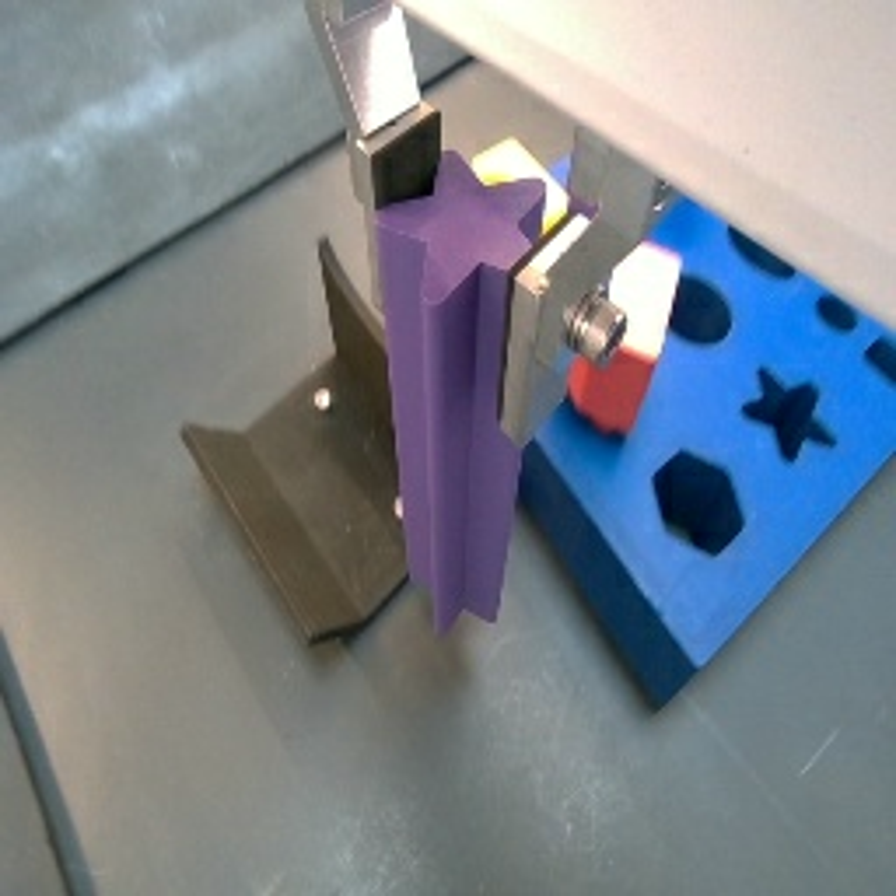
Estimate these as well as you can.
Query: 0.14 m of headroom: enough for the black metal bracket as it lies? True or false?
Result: true
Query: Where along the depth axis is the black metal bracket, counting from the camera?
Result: approx. 0.311 m
